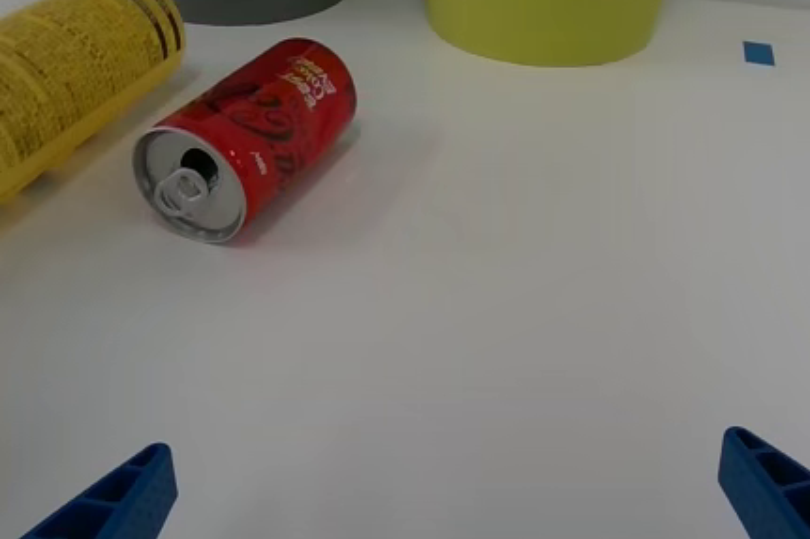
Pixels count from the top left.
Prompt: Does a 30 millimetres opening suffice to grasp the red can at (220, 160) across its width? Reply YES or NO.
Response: NO.

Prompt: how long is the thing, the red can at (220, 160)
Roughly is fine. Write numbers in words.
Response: One hundred nine millimetres.

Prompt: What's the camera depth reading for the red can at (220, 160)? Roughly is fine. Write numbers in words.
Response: Two hundred eighty-one millimetres.

